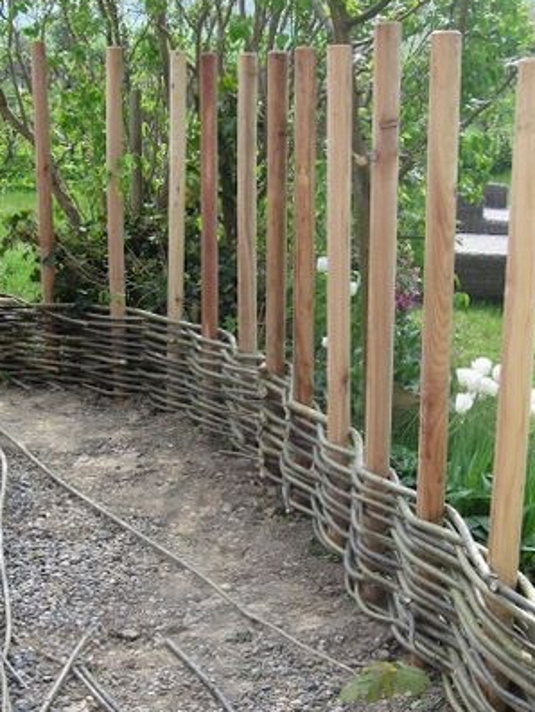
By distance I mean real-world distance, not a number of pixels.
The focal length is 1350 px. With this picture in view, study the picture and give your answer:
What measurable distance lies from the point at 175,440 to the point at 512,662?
225 cm

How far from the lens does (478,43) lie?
180 inches

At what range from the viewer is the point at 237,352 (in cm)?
428

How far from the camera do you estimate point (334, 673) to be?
296 cm

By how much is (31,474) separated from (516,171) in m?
2.25

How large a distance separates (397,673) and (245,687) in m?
0.42

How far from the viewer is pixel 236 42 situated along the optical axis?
5.54 metres

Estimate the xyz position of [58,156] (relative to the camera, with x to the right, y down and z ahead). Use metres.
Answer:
(-0.88, -0.84, 5.77)

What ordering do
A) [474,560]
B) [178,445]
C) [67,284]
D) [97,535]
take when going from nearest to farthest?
[474,560] → [97,535] → [178,445] → [67,284]

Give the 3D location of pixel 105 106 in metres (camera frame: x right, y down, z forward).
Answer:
(-0.64, -0.98, 5.37)

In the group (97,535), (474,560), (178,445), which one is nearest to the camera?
(474,560)

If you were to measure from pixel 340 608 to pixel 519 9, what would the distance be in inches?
90.9

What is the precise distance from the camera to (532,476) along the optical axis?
3447 mm

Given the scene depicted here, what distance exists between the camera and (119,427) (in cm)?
470

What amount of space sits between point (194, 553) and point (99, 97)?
2.30 meters

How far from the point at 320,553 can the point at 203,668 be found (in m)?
0.68

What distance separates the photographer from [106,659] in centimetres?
309

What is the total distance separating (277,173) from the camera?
3.79 meters

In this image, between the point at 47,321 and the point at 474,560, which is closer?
the point at 474,560

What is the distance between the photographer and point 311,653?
3054mm

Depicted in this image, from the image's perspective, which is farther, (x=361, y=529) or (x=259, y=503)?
(x=259, y=503)

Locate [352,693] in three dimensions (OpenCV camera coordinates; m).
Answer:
(0.17, 0.67, 2.65)
